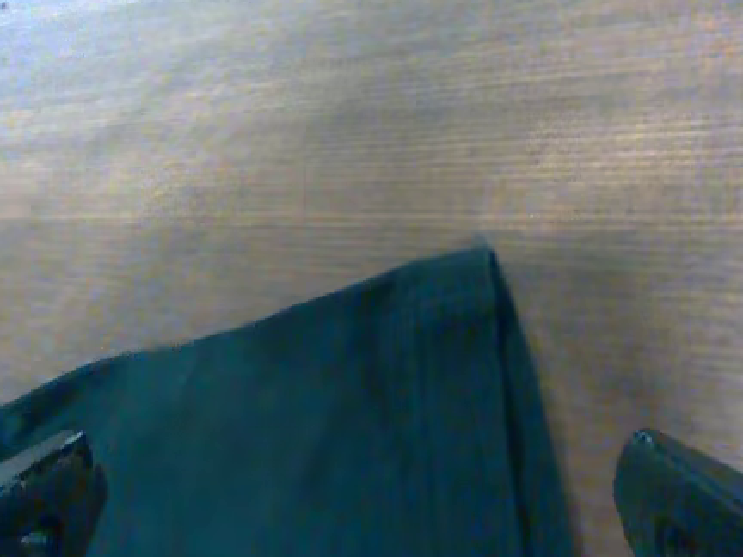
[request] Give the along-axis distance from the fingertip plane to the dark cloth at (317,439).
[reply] 1.9 inches.
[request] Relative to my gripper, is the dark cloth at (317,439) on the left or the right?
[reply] Left.
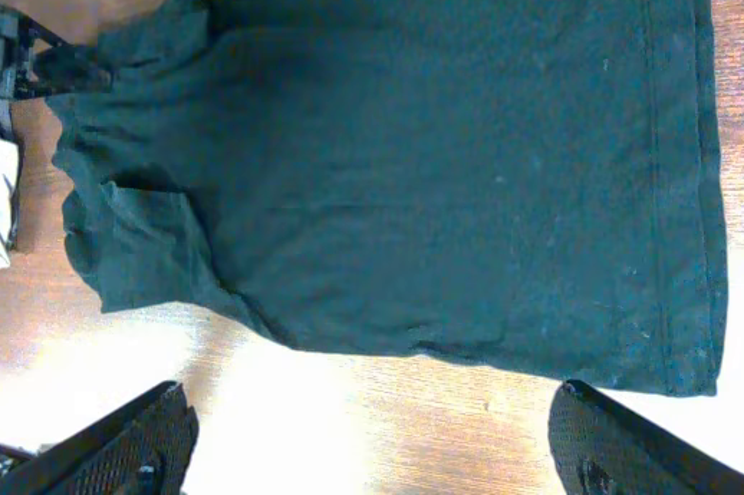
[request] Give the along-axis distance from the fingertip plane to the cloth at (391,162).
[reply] 10.2 inches.
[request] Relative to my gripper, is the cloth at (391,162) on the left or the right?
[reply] Right.
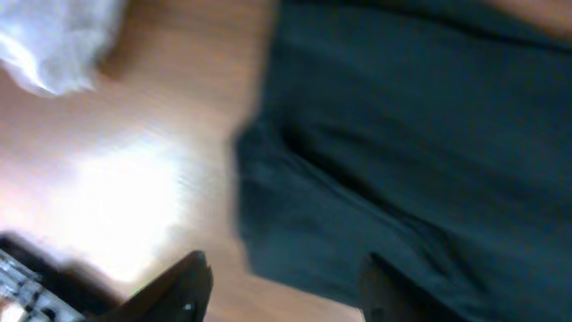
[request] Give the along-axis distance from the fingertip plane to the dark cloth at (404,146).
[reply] 4.8 inches.
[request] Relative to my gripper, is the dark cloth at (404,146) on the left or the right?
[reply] Right.
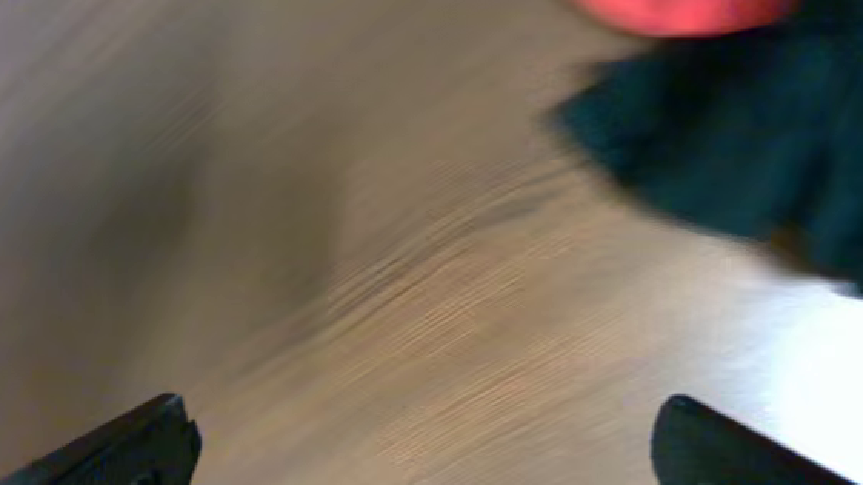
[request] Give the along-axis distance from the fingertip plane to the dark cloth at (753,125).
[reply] 6.1 inches.
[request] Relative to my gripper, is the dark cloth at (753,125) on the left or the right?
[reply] Right.
